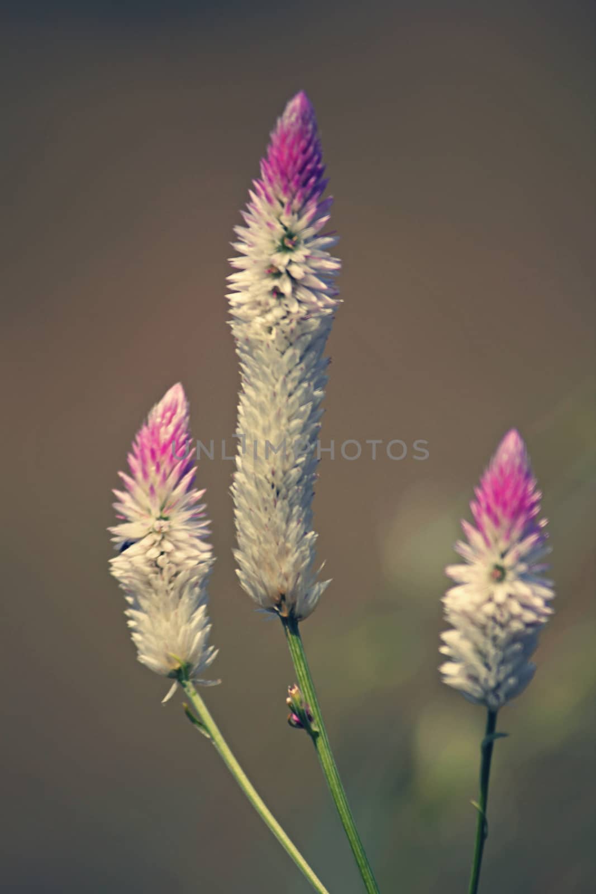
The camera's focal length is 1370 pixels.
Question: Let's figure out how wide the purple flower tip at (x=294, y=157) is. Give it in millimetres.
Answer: Around 10 mm.

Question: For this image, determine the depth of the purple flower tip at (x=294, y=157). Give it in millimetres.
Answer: Around 240 mm.

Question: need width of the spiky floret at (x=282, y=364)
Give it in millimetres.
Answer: Around 15 mm.

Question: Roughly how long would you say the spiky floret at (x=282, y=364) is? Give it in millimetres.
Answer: Around 93 mm.

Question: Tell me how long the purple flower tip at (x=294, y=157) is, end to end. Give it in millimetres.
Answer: Around 21 mm.

